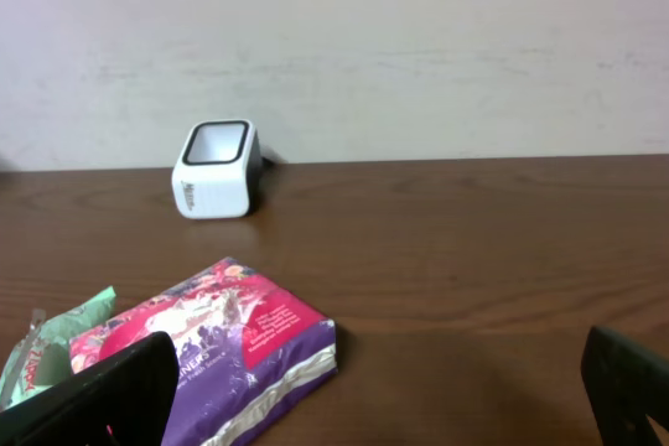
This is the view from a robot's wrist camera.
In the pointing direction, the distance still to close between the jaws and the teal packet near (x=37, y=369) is 0.113 meters.
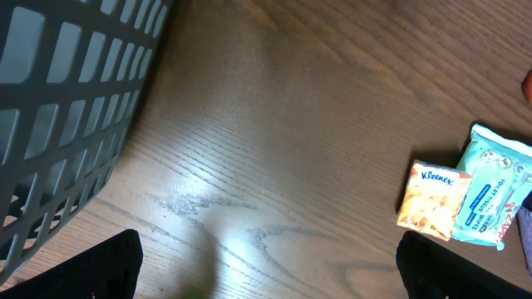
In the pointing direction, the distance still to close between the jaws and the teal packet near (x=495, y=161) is 0.174 meters.
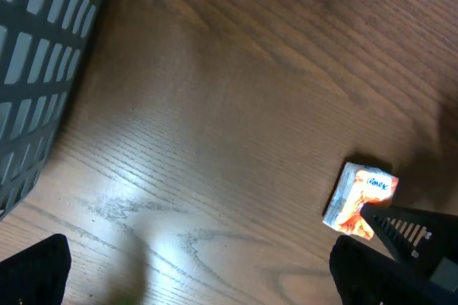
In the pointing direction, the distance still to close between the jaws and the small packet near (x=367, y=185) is 0.167 meters.
